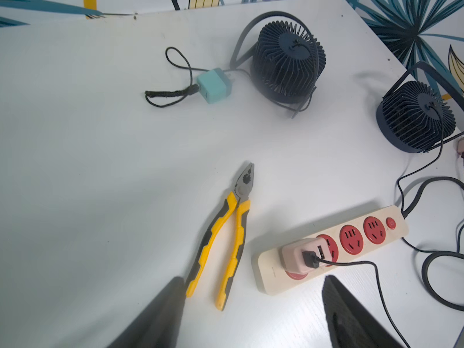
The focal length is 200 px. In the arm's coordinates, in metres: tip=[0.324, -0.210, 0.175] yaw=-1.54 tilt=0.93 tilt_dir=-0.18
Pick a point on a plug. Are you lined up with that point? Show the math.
Plug: at (300, 254)
Spot straight below the gripper: (216, 275)
Gap right in the image ≈ 0.074 m
Gap up in the image ≈ 0.019 m
Image right, in the arm's axes = (cos(yaw), sin(yaw)) = (cos(-1.54), sin(-1.54)) = (0.031, -1.000)
Image up, in the arm's axes = (-sin(yaw), cos(yaw)) = (1.000, 0.031)
Move = gap right · image right + gap up · image up = 0.074 · (0.031, -1.000) + 0.019 · (1.000, 0.031) = (0.021, -0.073) m
New position = tip + move = (0.324, -0.210) + (0.021, -0.073) = (0.345, -0.283) m
Length of the move = √(0.021² + (-0.073)²) = 0.076 m
Lined up (within 0.02 m)? 0.076 ≥ 0.02, so no
